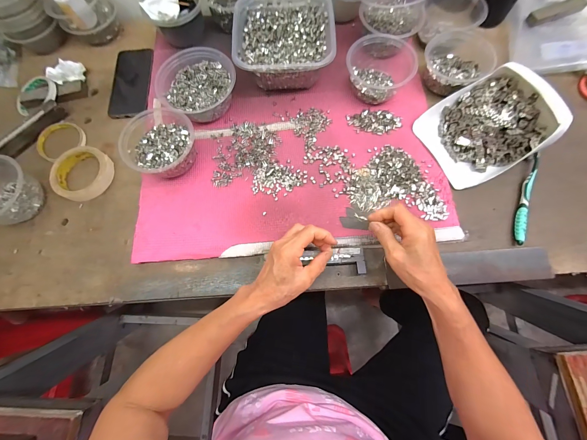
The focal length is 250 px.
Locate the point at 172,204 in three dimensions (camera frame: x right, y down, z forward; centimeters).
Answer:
(-20.4, -2.6, 42.6)

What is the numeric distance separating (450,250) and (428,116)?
0.239 m

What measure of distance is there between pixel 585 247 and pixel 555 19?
0.455m

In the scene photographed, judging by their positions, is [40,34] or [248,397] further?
[40,34]

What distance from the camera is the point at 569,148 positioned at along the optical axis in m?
0.442

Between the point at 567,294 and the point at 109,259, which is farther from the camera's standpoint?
the point at 567,294

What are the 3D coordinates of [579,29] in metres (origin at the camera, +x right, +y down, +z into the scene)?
(0.555, -0.370, 0.490)

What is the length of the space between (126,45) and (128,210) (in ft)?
1.293

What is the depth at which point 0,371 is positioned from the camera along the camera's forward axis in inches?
20.96

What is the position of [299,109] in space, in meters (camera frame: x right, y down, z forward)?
(0.011, -0.206, 0.472)

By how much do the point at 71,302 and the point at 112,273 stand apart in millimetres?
71

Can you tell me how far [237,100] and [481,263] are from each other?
499 mm

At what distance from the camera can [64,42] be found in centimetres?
54.7

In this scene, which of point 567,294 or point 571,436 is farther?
point 567,294

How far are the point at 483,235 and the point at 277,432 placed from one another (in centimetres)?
41.2

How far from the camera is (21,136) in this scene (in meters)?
0.465

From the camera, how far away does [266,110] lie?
18.73 inches

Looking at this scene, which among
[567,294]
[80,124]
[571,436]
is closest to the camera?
[571,436]

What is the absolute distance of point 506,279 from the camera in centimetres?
38.0

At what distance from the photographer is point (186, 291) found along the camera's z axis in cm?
39.8

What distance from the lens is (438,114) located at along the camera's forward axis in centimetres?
45.1

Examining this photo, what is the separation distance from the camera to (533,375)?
0.440 metres

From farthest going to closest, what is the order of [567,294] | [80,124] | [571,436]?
1. [567,294]
2. [80,124]
3. [571,436]
